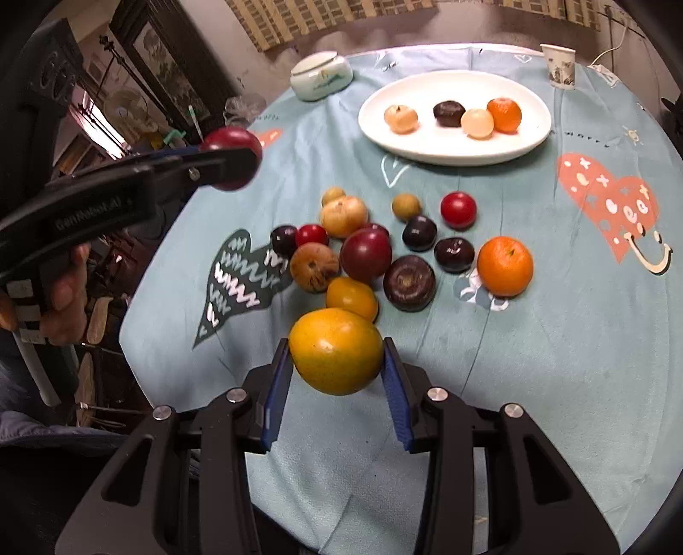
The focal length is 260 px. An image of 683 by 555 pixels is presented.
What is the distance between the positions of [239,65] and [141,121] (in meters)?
1.044

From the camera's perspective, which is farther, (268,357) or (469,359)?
(268,357)

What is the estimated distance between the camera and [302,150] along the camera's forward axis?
14.14 inches

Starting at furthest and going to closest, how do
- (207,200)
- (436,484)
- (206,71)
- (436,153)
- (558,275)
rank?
(206,71) > (207,200) > (436,153) > (558,275) > (436,484)

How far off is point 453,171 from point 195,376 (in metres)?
0.344

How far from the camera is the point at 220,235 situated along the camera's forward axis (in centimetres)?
33.5

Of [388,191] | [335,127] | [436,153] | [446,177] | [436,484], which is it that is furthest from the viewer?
[335,127]

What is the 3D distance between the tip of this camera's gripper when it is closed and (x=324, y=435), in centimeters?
8.9

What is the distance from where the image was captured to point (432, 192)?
231 mm

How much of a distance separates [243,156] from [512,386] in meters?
0.214

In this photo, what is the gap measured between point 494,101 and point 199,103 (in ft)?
5.464

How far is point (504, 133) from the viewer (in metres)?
0.228

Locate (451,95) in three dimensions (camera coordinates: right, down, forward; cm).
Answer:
(17.0, -27.5, 29.6)

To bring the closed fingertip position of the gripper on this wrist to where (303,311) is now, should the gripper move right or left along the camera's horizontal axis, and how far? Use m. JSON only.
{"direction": "left", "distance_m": 0.031}

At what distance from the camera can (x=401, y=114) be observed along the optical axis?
0.266 m

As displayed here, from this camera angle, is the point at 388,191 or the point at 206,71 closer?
the point at 388,191

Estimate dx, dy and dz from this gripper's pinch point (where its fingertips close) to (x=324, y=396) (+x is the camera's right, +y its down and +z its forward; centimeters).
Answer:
(-1.2, 5.2, 5.6)

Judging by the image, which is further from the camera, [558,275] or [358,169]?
[358,169]

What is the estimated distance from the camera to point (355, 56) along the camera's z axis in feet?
1.797

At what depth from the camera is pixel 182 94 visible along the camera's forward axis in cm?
112.8

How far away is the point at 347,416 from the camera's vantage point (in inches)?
6.76

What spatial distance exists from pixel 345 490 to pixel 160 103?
2.192 meters

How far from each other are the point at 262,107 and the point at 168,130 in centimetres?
118.5

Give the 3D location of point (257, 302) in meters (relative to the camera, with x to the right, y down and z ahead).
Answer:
(-0.079, 0.023, 0.248)

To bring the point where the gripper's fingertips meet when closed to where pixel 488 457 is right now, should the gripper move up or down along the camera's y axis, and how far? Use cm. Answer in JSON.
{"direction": "down", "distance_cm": 2.0}

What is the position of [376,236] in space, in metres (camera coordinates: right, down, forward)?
(0.027, -0.030, 0.185)

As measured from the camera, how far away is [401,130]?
0.917 ft
